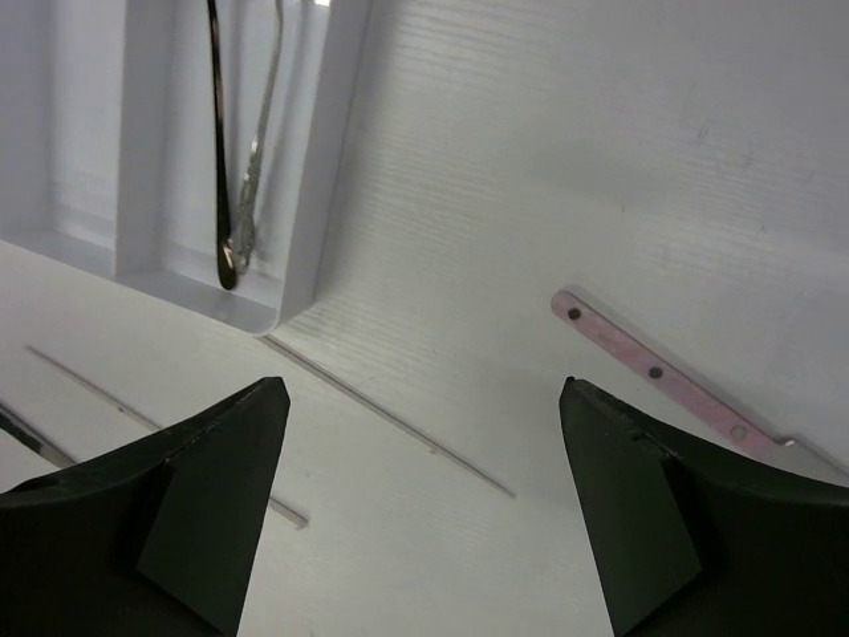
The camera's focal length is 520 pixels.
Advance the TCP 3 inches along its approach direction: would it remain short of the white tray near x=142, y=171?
yes

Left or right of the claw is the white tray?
left

